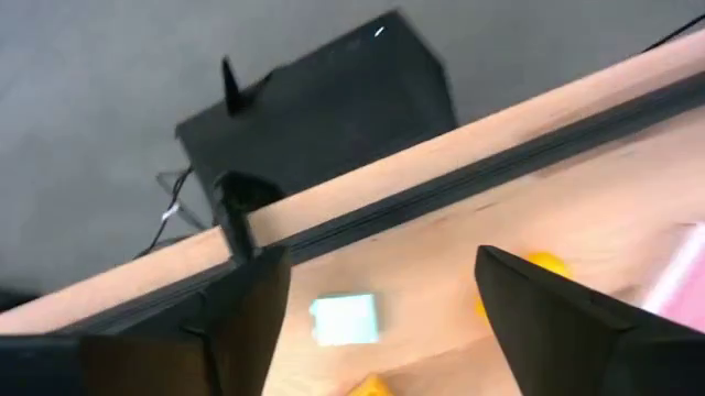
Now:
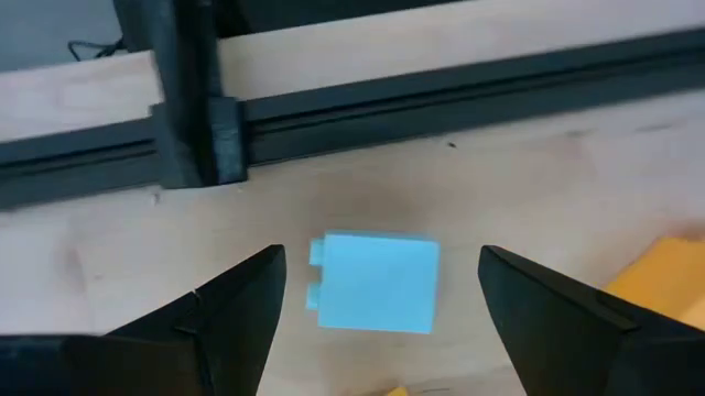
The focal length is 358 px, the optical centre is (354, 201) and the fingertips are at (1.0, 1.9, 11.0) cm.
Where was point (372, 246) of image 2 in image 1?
[337, 303]
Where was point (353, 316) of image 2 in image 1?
[332, 338]
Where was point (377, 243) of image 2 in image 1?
[339, 301]
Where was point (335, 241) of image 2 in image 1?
[319, 302]
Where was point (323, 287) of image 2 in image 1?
[317, 327]
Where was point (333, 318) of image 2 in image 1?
[325, 340]
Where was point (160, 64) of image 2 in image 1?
[226, 233]
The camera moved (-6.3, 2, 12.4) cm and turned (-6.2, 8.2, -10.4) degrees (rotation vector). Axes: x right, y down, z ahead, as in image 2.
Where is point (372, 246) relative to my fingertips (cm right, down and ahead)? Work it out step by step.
In image 1: (337, 303)
Lens distortion: small
Without the rotation = (337, 303) rotated by (6.2, -8.2, 10.4) degrees = (271, 255)
Disparity in x = 271 − 372 = -101 px
Pixels from centre = 271 − 354 = -83 px
Depth = (focal length × move right − pixels from centre × move ahead) ÷ disparity = (358 × (-6.3) − (-83) × 12.4) ÷ (-101) = (-2255.4 − (-1029.2)) ÷ (-101) = -1226.2 ÷ (-101) = 12.1 cm
Right of the camera = (x − centre x) × depth ÷ focal length = (372 − 354) × 12.1 ÷ 358 = 0.6 cm
Down from the camera = (y − centre y) × depth ÷ focal length = (246 − 201) × 12.1 ÷ 358 = 1.5 cm
From the fingertips = (right, down, depth) − fingertips = (0.6, 1.5, 12.1) − (1.0, 1.9, 11.0) = (-0.4, -0.4, 1.1) cm
Is that point where the fingertips would close? maybe
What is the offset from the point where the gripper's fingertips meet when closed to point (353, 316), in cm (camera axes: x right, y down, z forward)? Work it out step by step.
In image 1: (332, 338)
Lens distortion: small
Without the rotation = (332, 338) rotated by (6.2, -8.2, 10.4) degrees = (261, 287)
Disparity in x = 261 − 353 = -92 px
Pixels from centre = 261 − 354 = -93 px
Depth = (focal length × move right − pixels from centre × move ahead) ÷ disparity = (358 × (-6.3) − (-93) × 12.4) ÷ (-92) = (-2255.4 − (-1153.2)) ÷ (-92) = -1102.2 ÷ (-92) = 12.0 cm
Right of the camera = (x − centre x) × depth ÷ focal length = (353 − 354) × 12.0 ÷ 358 = 0.0 cm
Down from the camera = (y − centre y) × depth ÷ focal length = (316 − 201) × 12.0 ÷ 358 = 3.9 cm
From the fingertips = (right, down, depth) − fingertips = (0.0, 3.9, 12.0) − (1.0, 1.9, 11.0) = (-1.0, 2.0, 1.0) cm
Is that point where the fingertips would close? no
